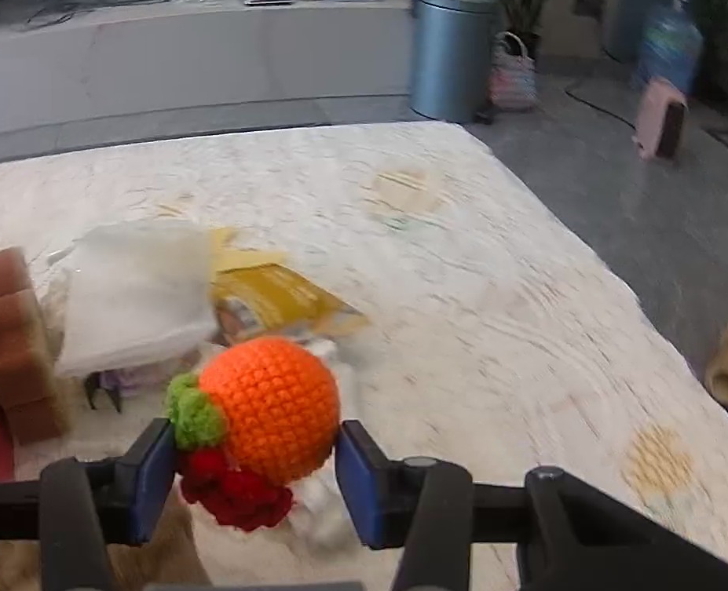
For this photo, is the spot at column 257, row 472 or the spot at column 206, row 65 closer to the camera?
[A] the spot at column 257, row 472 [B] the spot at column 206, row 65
[A] the spot at column 257, row 472
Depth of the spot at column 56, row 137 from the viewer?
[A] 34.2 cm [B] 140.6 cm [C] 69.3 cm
[B] 140.6 cm
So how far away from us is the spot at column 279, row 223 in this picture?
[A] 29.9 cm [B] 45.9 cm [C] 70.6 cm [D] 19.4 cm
[B] 45.9 cm
